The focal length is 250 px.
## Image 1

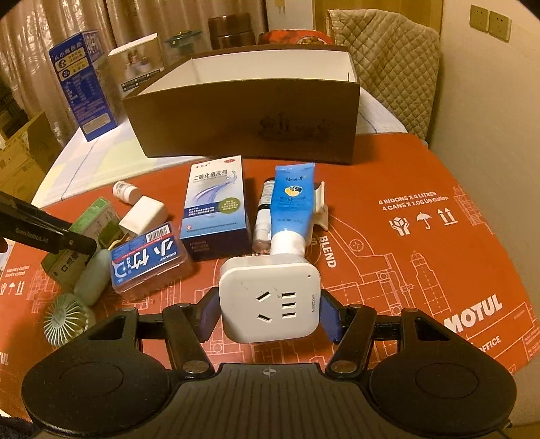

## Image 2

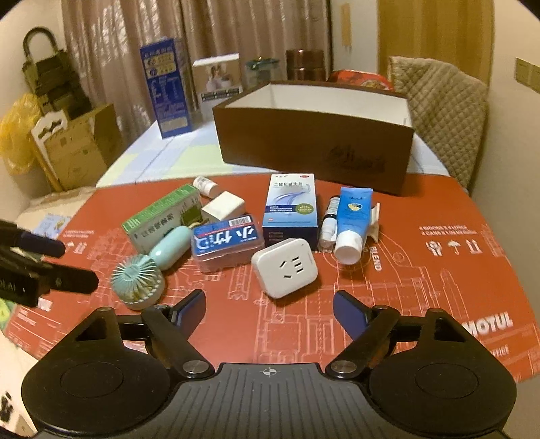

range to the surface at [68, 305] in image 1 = 193 mm
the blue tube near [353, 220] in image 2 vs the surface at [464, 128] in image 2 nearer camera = the blue tube near [353, 220] in image 2
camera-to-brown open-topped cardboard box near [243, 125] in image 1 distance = 311 mm
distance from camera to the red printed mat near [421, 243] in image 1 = 240 mm
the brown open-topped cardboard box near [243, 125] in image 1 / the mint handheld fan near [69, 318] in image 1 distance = 310 mm
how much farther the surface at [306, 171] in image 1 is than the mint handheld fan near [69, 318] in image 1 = 92 mm
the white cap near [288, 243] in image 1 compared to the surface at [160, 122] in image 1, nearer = the white cap near [288, 243] in image 1
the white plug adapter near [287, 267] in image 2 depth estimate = 248 mm
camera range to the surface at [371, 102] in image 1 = 449 mm
